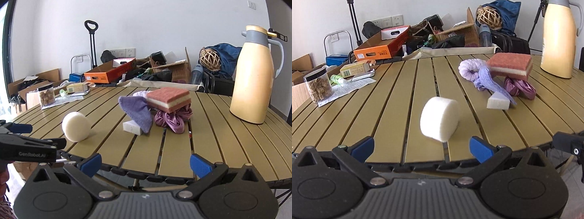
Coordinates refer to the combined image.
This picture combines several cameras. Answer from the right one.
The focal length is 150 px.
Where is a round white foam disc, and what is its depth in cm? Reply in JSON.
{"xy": [439, 119], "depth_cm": 18.7}
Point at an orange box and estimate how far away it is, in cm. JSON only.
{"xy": [383, 48], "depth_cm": 67.8}
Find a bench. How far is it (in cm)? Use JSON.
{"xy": [391, 95], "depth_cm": 37.5}
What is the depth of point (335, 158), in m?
0.077
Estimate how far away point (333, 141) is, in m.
0.237
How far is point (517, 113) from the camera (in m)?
0.243
